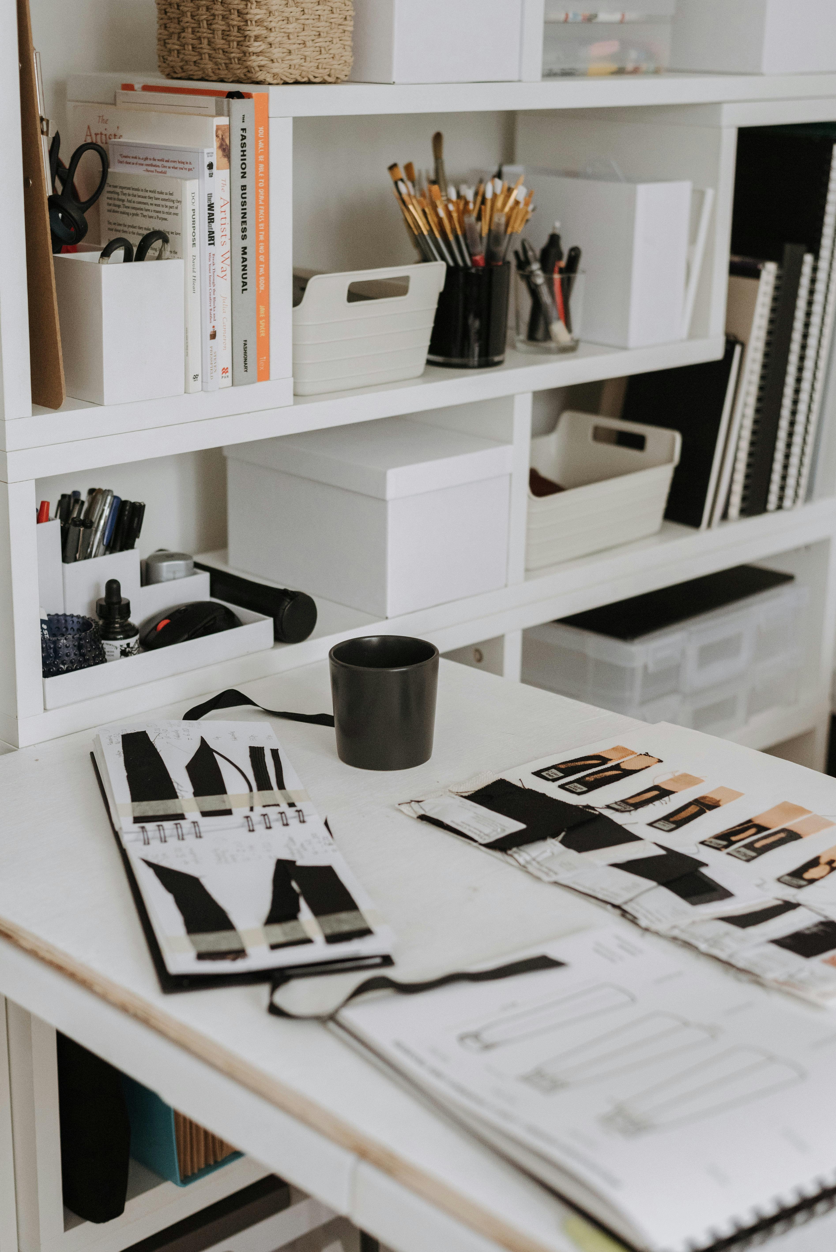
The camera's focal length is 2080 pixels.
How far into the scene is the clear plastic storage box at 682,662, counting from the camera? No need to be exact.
The clear plastic storage box at 682,662 sits 219 cm from the camera.

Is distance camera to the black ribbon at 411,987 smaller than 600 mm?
No.

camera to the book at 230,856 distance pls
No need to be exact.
The depth of the book at 230,856 is 142 cm.

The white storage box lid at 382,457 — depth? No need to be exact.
The camera is separated from the white storage box lid at 382,457 by 184 cm.

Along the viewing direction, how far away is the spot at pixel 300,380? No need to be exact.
Looking through the camera, the spot at pixel 300,380 is about 174 cm away.

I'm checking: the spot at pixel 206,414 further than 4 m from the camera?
No.

